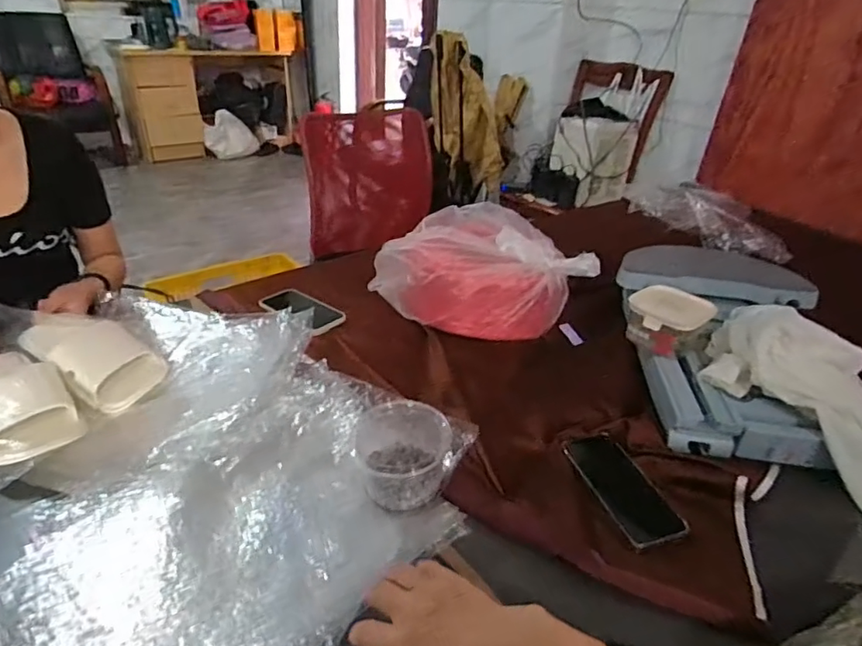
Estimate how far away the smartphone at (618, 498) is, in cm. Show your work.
Edge pixels: (576, 439), (665, 542)
Actual span parallel to the image plane ≈ 16.7 cm
Span in pixels = sqrt((665 - 576)^2 + (542 - 439)^2) = 136 px
Focal length ≈ 540 px
Depth = focal length * actual span / span in pixels = 540 * 16.7 / 136 = 66.3 cm
